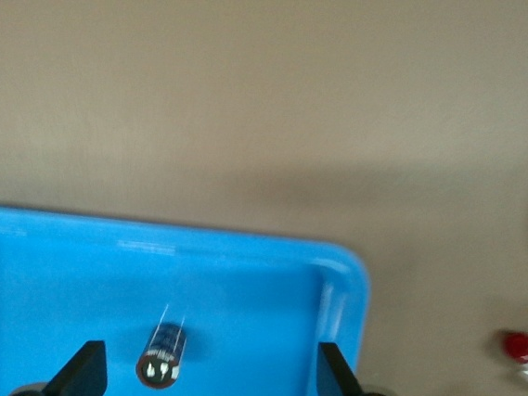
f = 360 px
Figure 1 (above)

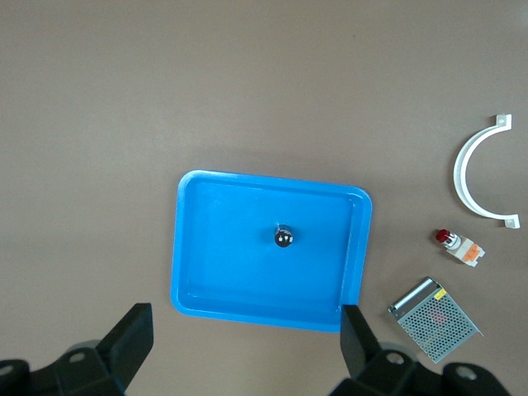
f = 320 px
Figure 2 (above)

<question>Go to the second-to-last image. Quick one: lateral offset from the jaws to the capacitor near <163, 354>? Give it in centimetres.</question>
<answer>About 3.8 cm to the left, I think.</answer>
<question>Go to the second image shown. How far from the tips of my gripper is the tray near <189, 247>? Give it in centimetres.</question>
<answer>I'd put it at 44.1 cm.</answer>
